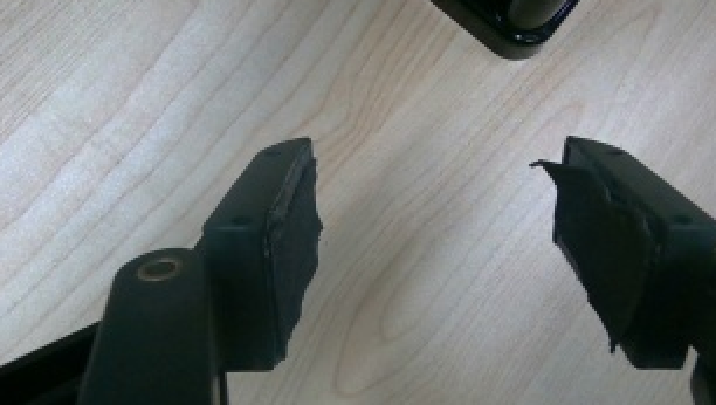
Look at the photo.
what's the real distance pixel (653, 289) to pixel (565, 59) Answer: 12.0 centimeters
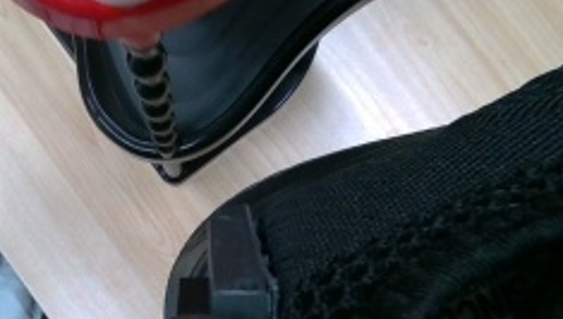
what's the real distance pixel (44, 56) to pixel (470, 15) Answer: 39.4 centimeters
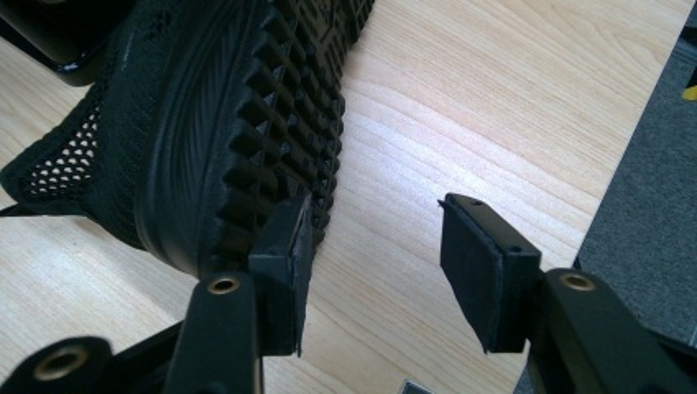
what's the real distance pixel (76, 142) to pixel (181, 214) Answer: 7.8 centimeters
